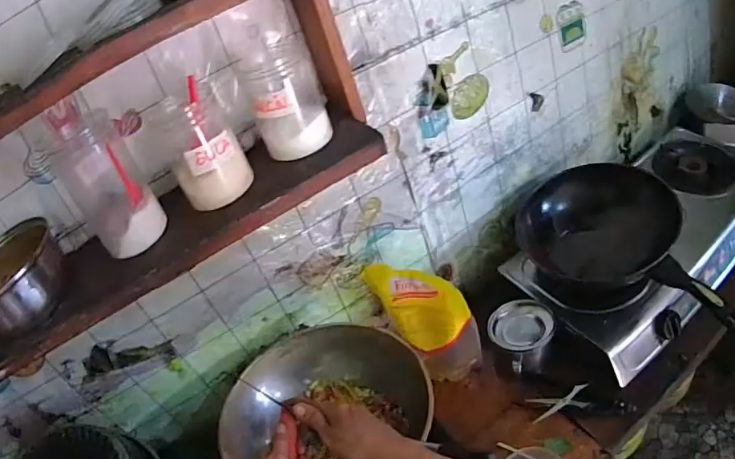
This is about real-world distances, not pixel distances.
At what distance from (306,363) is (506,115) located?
591 mm

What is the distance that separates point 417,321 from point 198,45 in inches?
23.15

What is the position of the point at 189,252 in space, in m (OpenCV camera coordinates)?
(-0.203, 0.028, 0.538)

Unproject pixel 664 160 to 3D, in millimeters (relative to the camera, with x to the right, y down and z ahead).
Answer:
(733, -158, 1048)

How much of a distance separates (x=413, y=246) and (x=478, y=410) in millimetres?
342

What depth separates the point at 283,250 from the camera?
31.24 inches

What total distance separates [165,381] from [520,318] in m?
0.66

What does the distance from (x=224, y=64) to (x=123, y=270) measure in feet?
0.98

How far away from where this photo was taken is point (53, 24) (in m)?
0.47

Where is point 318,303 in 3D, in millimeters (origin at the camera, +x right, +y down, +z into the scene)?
(-87, 134, 880)

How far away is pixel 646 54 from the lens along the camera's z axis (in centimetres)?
106.3

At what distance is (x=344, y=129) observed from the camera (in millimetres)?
617

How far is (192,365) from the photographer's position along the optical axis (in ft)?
2.67

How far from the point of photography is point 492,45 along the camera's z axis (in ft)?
2.68

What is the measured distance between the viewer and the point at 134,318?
71.2cm

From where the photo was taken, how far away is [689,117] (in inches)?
45.37

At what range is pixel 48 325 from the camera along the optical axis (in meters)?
0.50
